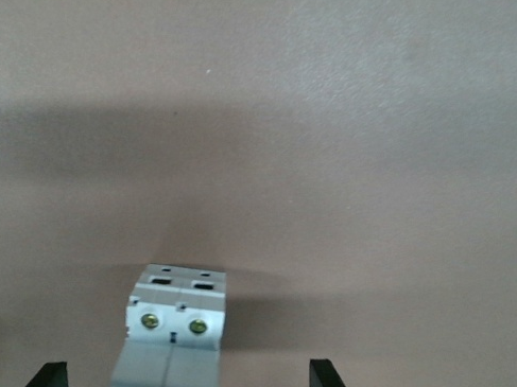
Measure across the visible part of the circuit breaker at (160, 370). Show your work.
Physical size ~ 3.8 cm
Edges: (115, 366), (218, 375)
Size in pixels = sqrt((218 - 115)**2 + (375 - 366)**2) = 103 px
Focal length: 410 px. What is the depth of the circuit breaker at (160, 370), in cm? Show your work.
Distance = focal length * physical size / size in pixels = 410 * 3.8 / 103 = 15.1 cm
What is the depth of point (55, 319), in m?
0.204
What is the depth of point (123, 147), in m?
0.179
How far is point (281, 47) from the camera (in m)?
0.165
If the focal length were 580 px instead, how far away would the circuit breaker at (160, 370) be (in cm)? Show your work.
Distance = focal length * physical size / size in pixels = 580 * 3.8 / 103 = 21.4 cm
